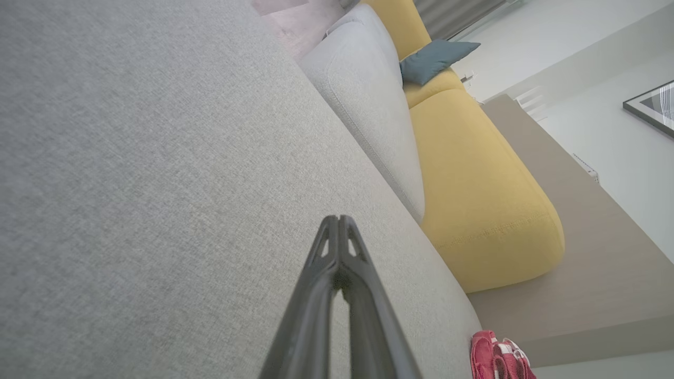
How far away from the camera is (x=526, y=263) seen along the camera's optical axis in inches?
30.27

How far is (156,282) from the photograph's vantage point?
13.4 cm

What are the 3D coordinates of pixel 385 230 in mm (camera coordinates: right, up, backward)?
(69, -43, -369)

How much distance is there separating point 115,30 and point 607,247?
119.9 cm

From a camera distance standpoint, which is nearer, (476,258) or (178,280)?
(178,280)

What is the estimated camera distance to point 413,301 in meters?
0.354

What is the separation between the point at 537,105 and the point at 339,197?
2.050 meters

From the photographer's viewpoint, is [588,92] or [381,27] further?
[381,27]

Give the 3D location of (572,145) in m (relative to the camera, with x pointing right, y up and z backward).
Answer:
(1.337, 0.318, -1.412)

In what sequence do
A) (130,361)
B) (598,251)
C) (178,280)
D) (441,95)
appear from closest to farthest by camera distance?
(130,361)
(178,280)
(598,251)
(441,95)

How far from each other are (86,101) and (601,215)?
126.6cm

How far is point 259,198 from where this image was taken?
0.206 m

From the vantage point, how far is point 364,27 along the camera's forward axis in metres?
1.317

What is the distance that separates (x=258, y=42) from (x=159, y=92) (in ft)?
0.614

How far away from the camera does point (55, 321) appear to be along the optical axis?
3.98 inches

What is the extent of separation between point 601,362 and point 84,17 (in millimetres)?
1357

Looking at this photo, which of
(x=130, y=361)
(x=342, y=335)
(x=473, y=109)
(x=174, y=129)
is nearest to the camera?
(x=130, y=361)

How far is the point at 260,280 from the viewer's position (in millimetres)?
182

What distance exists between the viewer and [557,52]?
162.1 cm

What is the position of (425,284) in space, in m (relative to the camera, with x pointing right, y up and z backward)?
(0.143, -0.136, -0.415)

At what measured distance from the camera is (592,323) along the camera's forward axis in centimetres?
67.9

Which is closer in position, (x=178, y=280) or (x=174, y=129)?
(x=178, y=280)

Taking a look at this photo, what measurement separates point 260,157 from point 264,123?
0.139ft
